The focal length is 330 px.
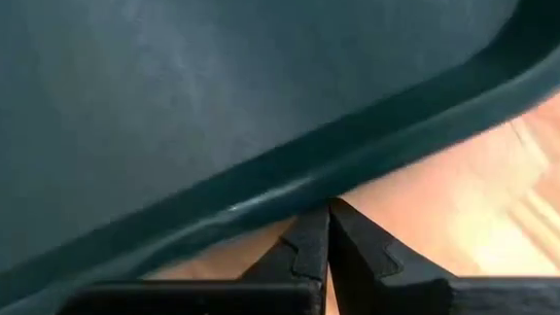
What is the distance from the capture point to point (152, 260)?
10.7 centimetres

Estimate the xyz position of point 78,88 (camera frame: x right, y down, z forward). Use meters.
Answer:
(-0.076, -0.026, 0.130)

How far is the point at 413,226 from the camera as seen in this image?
0.11 metres

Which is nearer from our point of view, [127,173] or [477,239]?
[477,239]

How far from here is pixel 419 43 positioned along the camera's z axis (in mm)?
118

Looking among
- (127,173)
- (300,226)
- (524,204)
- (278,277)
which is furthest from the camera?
(127,173)

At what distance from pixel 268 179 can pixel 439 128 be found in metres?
0.06

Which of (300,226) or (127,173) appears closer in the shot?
(300,226)

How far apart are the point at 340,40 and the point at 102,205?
10.6cm

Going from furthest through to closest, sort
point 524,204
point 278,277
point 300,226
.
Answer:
point 524,204 → point 300,226 → point 278,277

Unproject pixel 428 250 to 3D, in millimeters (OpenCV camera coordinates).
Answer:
(48, 30, 105)

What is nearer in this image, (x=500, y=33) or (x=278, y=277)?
(x=278, y=277)

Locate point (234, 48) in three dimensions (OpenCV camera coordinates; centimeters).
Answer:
(-1.7, -4.0, 12.4)

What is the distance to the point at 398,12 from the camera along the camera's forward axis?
0.12 metres

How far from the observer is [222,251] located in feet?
0.39

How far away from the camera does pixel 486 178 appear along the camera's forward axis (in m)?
0.10

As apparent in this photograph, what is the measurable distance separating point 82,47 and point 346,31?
100 mm

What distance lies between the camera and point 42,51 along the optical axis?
13.1 centimetres

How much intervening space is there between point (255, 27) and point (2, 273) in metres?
0.13

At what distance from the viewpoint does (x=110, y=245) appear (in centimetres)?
11.6

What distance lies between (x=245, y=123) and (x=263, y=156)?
0.047ft

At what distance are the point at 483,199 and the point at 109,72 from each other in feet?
0.46

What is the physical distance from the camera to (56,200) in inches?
5.06
